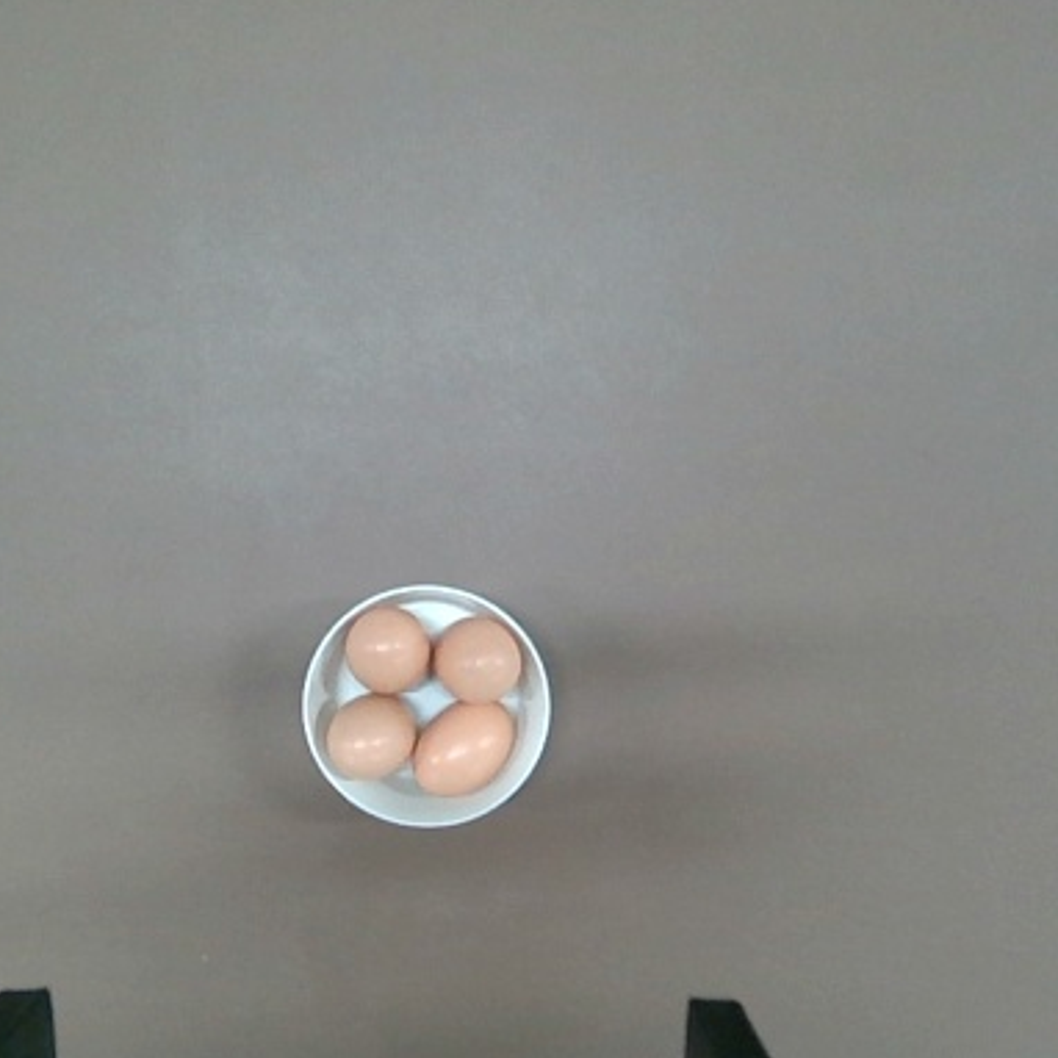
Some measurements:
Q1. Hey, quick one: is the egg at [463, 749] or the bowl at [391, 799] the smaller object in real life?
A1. the egg

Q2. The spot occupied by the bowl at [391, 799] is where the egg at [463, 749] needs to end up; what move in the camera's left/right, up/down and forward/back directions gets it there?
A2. left: 35 mm, down: 26 mm and forward: 13 mm

